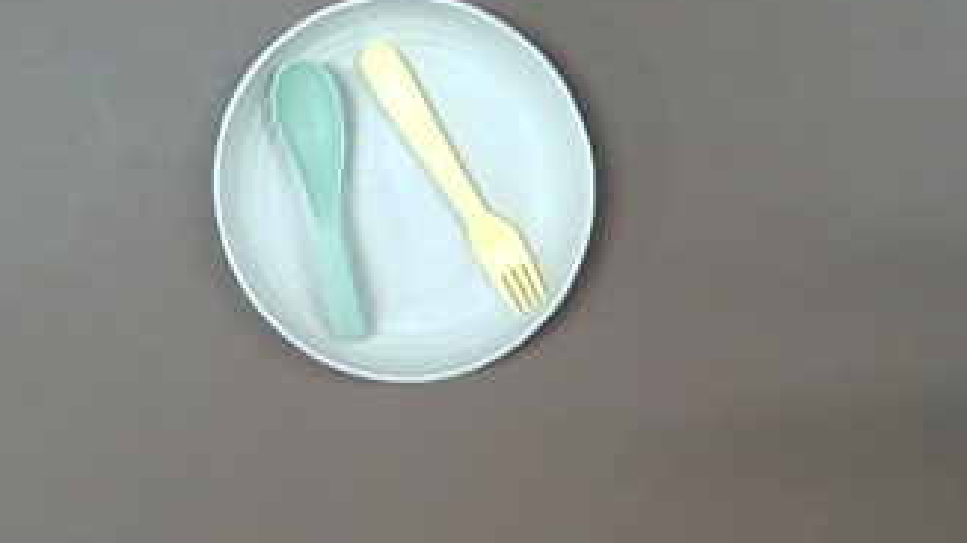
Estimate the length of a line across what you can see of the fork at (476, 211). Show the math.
Physical size: about 15.8 cm
Edges: (373, 46), (533, 303)
Apparent size = sqrt((533 - 373)^2 + (303 - 46)^2) = 303 px
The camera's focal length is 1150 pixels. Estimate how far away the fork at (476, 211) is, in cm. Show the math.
Depth = focal length * physical size / apparent size = 1150 * 15.8 / 303 = 60.0 cm
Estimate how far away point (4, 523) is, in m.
0.669
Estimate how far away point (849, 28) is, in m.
0.596
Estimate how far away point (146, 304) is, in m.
0.639
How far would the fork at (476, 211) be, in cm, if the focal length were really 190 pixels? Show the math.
Depth = focal length * physical size / apparent size = 190 * 15.8 / 303 = 9.9 cm
